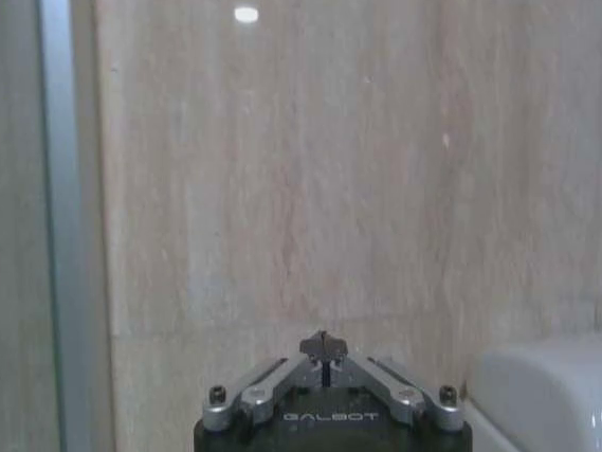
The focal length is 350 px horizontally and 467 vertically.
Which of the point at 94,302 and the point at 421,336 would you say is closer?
the point at 94,302

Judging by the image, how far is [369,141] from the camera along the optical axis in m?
0.369

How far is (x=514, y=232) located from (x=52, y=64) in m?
0.484

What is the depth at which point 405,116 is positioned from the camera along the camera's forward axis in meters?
0.374

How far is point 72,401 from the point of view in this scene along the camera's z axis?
0.265 meters

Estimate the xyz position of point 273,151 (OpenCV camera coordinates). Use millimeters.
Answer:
(-28, -56, 354)

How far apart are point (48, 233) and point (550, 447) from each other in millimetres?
415

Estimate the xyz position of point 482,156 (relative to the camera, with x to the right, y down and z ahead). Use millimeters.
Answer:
(211, -61, 395)

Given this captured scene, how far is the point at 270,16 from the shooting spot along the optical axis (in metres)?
0.355

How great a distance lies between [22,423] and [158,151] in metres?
0.264

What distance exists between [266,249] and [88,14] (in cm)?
21.9

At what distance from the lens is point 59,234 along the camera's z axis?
273mm

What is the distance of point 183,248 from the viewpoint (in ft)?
1.102

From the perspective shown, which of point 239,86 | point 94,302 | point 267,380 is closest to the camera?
point 267,380

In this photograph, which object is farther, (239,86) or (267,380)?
(239,86)

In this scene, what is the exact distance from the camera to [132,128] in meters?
0.336

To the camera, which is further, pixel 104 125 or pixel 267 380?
pixel 104 125

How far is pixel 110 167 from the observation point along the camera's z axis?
12.92 inches

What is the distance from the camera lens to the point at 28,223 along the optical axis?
1.022ft

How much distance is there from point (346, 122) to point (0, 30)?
322mm

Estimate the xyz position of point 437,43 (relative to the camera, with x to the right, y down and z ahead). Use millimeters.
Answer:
(149, -149, 375)

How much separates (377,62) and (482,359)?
258 millimetres

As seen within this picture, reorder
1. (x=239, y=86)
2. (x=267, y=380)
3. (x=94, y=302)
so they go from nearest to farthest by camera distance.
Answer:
1. (x=267, y=380)
2. (x=94, y=302)
3. (x=239, y=86)
